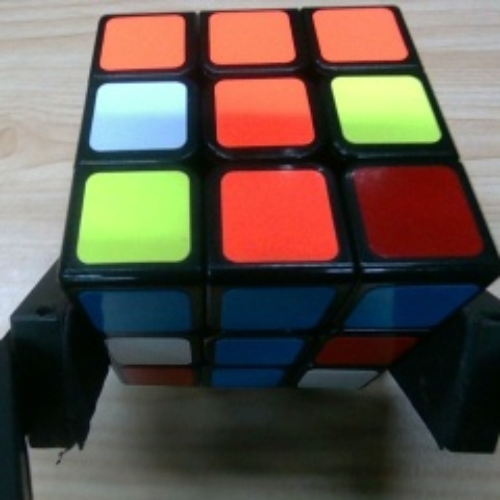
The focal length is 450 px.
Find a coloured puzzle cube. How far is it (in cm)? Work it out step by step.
Pixel: (278, 244)
Edges: (71, 196), (473, 196)
Span in the image = 473 - 71 = 402 px
Actual span ≈ 5.3 cm
Distance from the camera = focal length × actual span / span in the image = 450 × 5.3 / 402 = 5.9 cm
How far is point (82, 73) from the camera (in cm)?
16.6
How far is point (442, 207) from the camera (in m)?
0.058
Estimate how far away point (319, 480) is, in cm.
9.6
